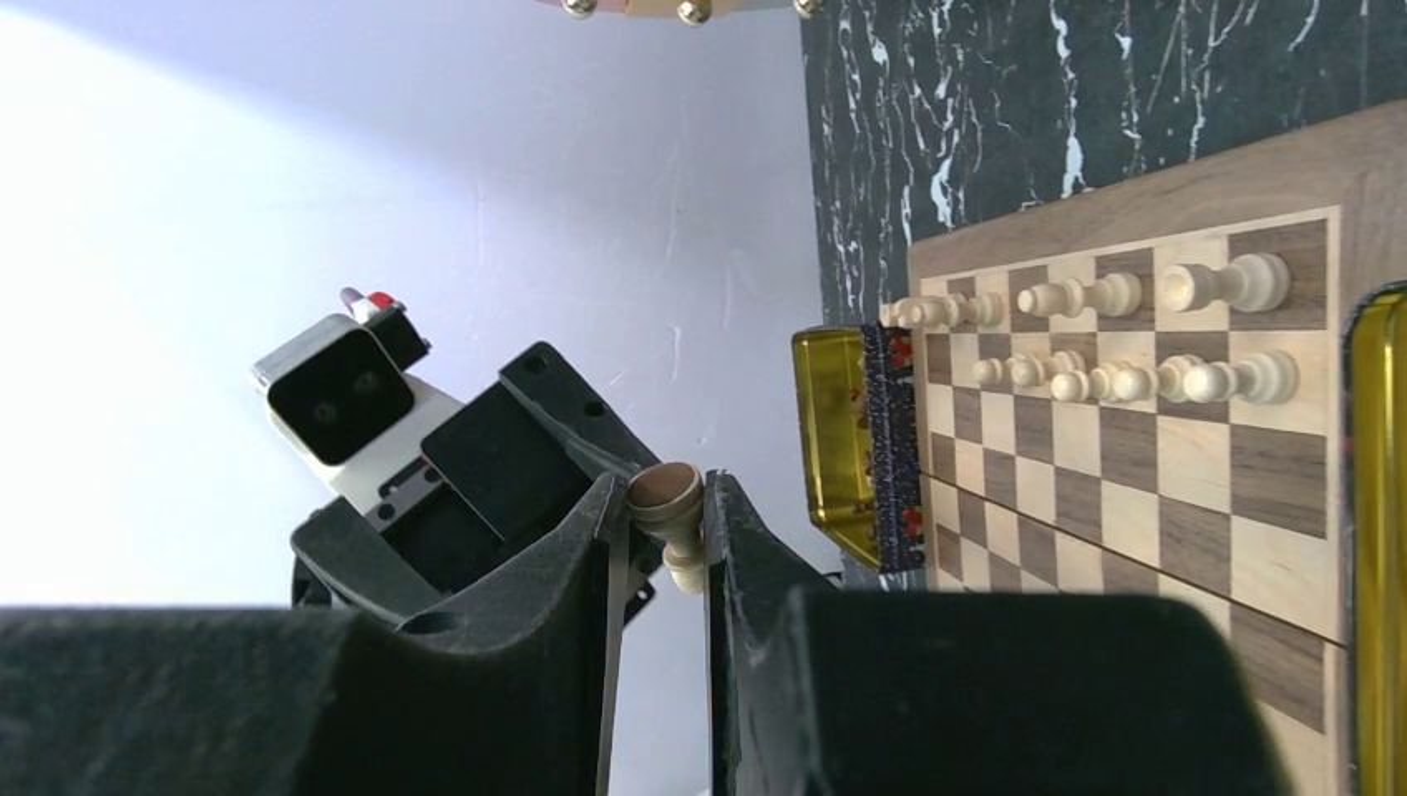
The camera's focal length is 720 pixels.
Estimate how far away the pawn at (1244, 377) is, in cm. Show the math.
Real size ≈ 3.0 cm
Edge pixels: (1185, 377), (1298, 377)
Size in pixels = 1298 − 1185 = 113 px
Distance from the camera = focal length × real size ÷ size in pixels = 720 × 3.0 ÷ 113 = 19.1 cm
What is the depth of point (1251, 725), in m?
0.032
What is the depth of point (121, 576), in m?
0.700
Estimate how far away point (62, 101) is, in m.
0.644
